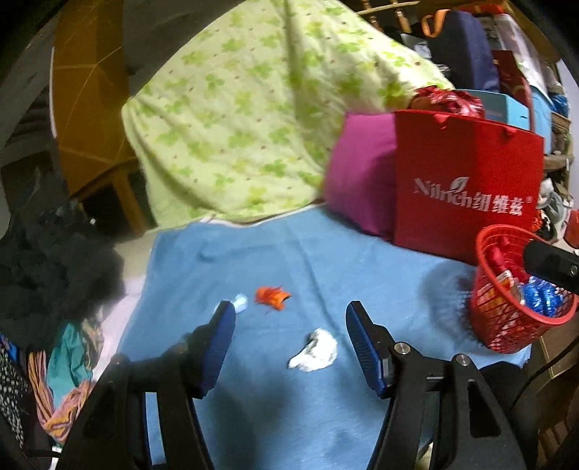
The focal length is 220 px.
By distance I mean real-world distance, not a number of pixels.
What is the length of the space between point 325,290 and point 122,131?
1203mm

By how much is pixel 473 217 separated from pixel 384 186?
0.784ft

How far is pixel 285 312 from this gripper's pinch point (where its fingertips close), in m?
0.301

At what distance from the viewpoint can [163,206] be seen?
40.22 inches

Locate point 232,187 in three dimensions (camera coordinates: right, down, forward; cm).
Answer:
(-24.9, -26.8, 93.0)

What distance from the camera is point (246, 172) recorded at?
974 millimetres

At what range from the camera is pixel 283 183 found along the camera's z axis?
95.6 centimetres

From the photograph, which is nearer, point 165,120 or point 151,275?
point 151,275

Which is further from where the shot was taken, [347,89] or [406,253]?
[347,89]

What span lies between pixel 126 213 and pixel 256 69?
93.7cm

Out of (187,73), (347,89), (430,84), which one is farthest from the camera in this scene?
(187,73)

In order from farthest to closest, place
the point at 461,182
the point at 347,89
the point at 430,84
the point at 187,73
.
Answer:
the point at 187,73, the point at 347,89, the point at 430,84, the point at 461,182

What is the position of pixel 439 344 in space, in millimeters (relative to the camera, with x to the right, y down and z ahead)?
(236, 152, 264)

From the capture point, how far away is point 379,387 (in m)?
0.064

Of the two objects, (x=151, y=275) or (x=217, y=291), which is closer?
(x=217, y=291)

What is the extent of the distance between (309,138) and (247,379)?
956 mm

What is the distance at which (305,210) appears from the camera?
34.27 inches

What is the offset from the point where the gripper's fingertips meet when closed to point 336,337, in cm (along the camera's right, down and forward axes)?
(7.8, 11.3, 20.8)

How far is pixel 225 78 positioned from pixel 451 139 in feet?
3.340

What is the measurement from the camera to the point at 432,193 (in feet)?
1.192

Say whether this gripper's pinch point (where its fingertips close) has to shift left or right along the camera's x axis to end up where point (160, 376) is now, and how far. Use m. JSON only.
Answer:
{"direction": "left", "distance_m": 0.045}

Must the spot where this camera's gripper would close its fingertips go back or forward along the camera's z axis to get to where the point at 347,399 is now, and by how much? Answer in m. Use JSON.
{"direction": "forward", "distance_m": 0.114}

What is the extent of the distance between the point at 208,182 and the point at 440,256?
35.58 inches

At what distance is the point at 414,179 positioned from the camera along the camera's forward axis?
38.3 cm

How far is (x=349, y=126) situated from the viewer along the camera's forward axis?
0.656 meters

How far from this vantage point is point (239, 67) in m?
0.792

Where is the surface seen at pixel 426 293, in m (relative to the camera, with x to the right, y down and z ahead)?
(0.265, 0.089, 0.363)
